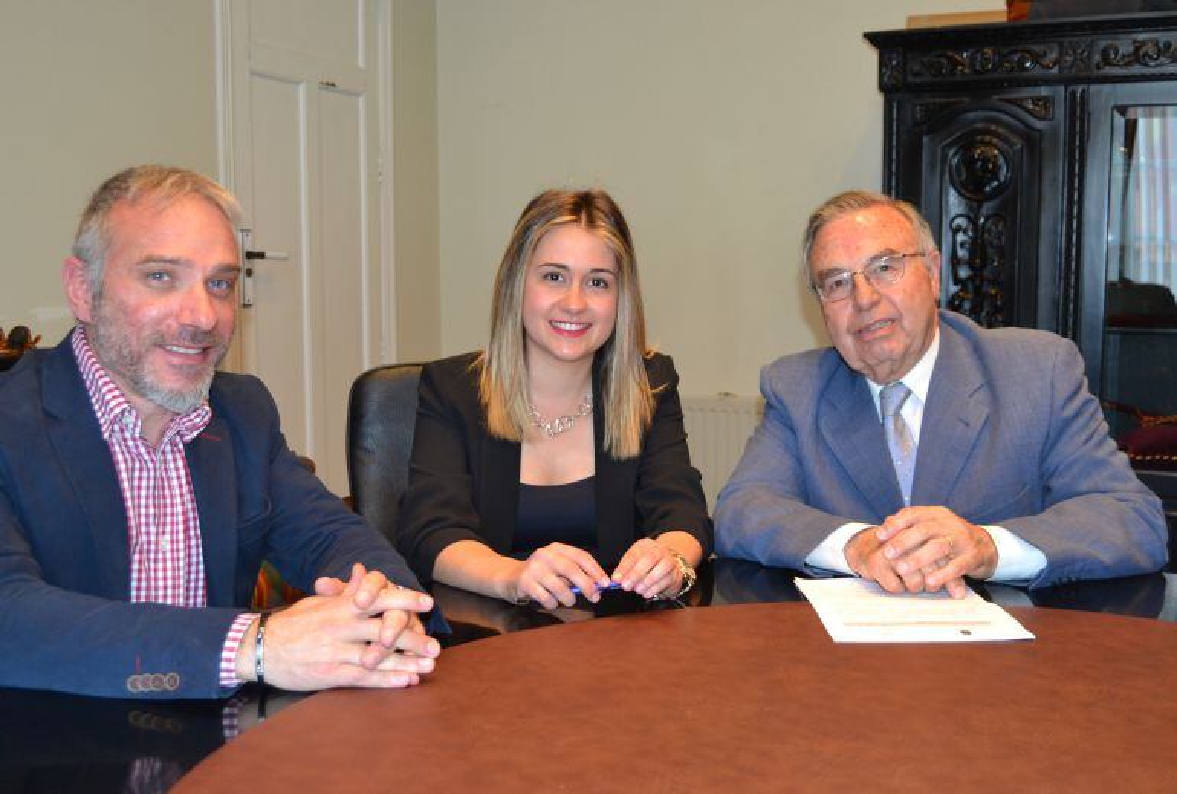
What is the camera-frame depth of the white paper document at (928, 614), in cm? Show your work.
Edge pixels: (795, 581), (1033, 638)
Actual span parallel to the image plane ~ 29.8 cm
Span in the image = sqrt((1033 - 795)**2 + (638 - 581)**2) = 245 px
Focal length ~ 1230 px
Distance from the camera = focal length * actual span / span in the image = 1230 * 29.8 / 245 = 149.6 cm
